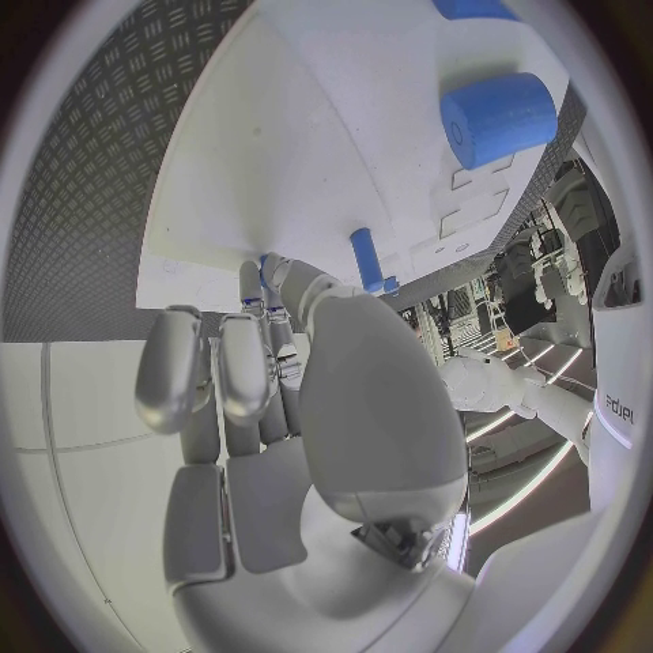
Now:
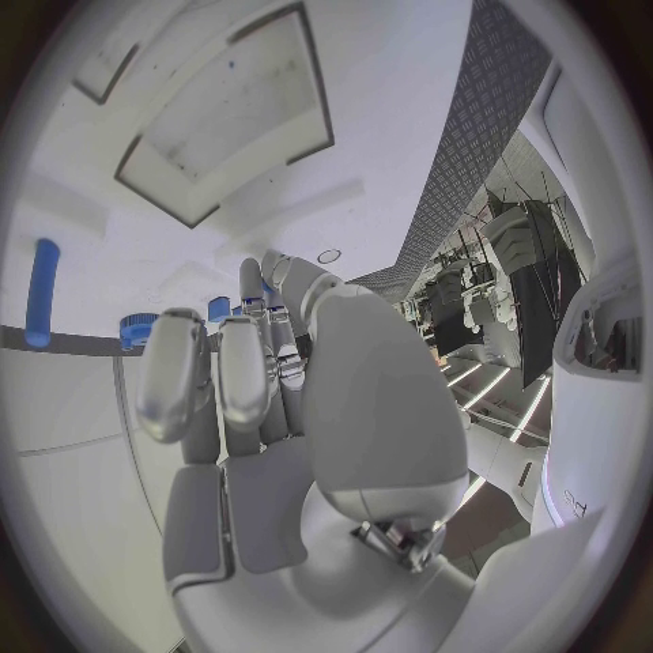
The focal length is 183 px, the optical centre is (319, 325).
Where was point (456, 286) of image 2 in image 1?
[526, 257]
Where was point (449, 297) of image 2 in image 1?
[519, 269]
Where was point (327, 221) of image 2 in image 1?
[469, 229]
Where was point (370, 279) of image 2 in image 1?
[469, 259]
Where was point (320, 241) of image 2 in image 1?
[461, 239]
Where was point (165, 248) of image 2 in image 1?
[395, 243]
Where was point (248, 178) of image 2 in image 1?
[466, 221]
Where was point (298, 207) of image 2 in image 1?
[462, 225]
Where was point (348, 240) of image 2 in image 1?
[472, 237]
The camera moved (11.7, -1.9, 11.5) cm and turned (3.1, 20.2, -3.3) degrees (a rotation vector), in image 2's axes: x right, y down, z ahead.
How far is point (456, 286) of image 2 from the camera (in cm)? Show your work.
In image 1: (526, 257)
Lens distortion: too large to triangulate
Depth ≈ 157.8 cm
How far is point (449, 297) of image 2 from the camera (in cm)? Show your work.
In image 1: (519, 269)
Lens distortion: too large to triangulate
Depth ≈ 159.6 cm
